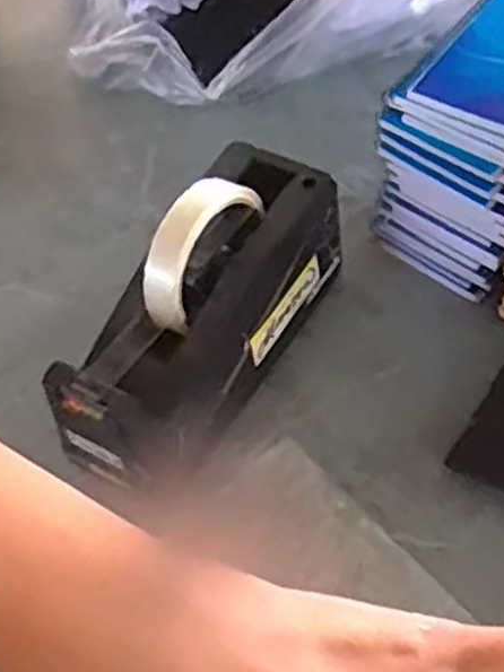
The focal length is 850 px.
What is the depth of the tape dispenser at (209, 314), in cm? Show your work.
Opposite edges: (312, 167), (84, 470)
Actual size ≈ 21.6 cm
Size in the image = √((312 - 84)² + (470 - 167)²) = 379 px
Depth = focal length × actual size / size in the image = 850 × 21.6 / 379 = 48.4 cm
